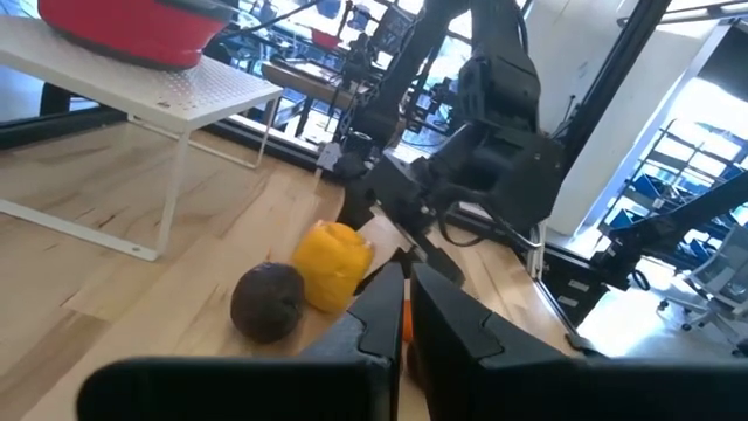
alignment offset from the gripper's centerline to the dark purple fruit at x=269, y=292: left: 91 millimetres; down: 97 millimetres
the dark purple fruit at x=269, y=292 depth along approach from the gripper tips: 151 millimetres
